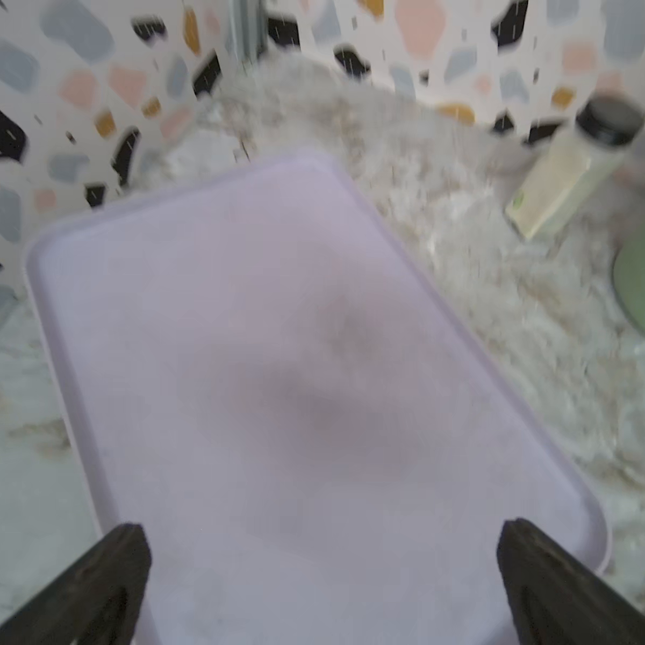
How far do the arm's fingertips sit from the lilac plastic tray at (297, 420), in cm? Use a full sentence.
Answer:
The lilac plastic tray at (297, 420) sits 15.6 cm from the gripper's fingertips.
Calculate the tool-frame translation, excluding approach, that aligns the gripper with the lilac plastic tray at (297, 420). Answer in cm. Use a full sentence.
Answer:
The alignment correction needed for the lilac plastic tray at (297, 420) in the gripper's own frame is 2.0 cm to the left and 7.6 cm down.
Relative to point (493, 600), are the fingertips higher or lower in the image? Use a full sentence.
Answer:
In the image, the fingertips appear higher than point (493, 600).
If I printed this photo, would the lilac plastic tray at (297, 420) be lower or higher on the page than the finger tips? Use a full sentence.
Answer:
The lilac plastic tray at (297, 420) is higher in the photo.
